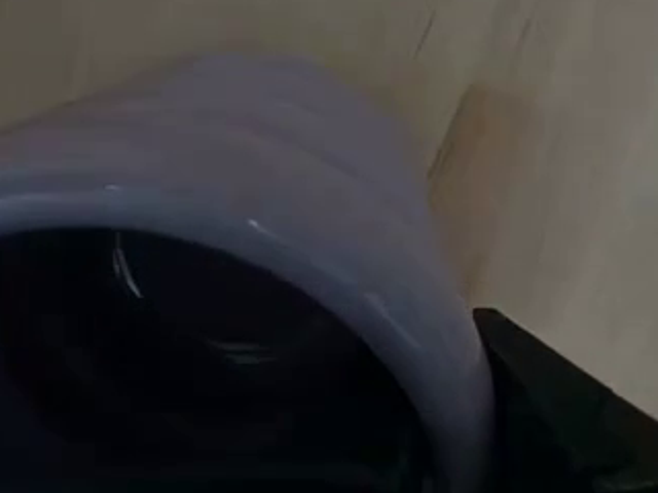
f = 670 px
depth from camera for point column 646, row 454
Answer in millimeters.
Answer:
59
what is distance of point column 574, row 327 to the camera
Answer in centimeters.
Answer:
18.4
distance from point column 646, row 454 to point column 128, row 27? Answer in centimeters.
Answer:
14.1
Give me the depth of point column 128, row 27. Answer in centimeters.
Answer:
15.7
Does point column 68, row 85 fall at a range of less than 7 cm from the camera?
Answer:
no
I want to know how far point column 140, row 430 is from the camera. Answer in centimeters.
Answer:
13.0
